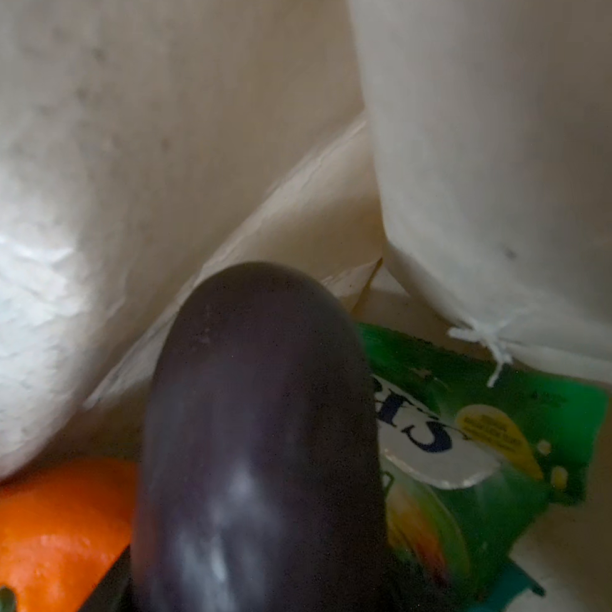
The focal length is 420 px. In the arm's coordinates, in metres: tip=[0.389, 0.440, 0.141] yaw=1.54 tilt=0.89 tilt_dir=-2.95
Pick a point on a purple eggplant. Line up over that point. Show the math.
Purple eggplant: at (257, 550)
Going straight down, the gripper lands at: (253, 567)
Gap right in the picture ≈ 0.011 m
Gap up in the picture ≈ 0.006 m
Picture right, in the arm's axes = (cos(yaw), sin(yaw)) = (cos(1.54), sin(1.54)) = (0.031, 1.000)
Picture up, in the arm's axes = (-sin(yaw), cos(yaw)) = (-1.000, 0.031)
Move = gap right × picture right + gap up × picture up = 0.011 × (0.031, 1.000) + 0.006 × (-1.000, 0.031) = (-0.006, 0.011) m
New position = tip + move = (0.389, 0.440) + (-0.006, 0.011) = (0.383, 0.451) m
Distance to move = √((-0.006)² + 0.011²) = 0.013 m
Lined up before the move (within 0.02 m)? 0.013 < 0.02, so yes
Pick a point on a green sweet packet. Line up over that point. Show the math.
Green sweet packet: at (487, 453)
Going straight down, the gripper lands at: (253, 567)
Gap right in the picture ≈ 0.059 m
Gap up in the picture ≈ 0.025 m
Picture right, in the arm's axes = (cos(yaw), sin(yaw)) = (cos(1.54), sin(1.54)) = (0.031, 1.000)
Picture up, in the arm's axes = (-sin(yaw), cos(yaw)) = (-1.000, 0.031)
Move = gap right × picture right + gap up × picture up = 0.059 × (0.031, 1.000) + 0.025 × (-1.000, 0.031) = (-0.023, 0.060) m
New position = tip + move = (0.389, 0.440) + (-0.023, 0.060) = (0.366, 0.500) m
Distance to move = √((-0.023)² + 0.060²) = 0.064 m
Lined up before the move (within 0.02 m)? 0.064 ≥ 0.02, so no
